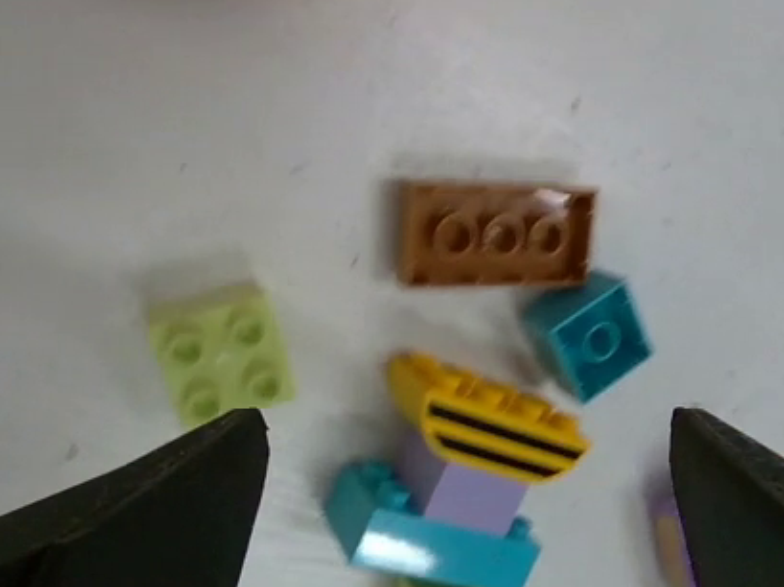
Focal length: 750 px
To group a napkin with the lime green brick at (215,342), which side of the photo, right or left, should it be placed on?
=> left
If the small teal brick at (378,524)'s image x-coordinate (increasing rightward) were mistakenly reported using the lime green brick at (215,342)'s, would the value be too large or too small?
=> too small
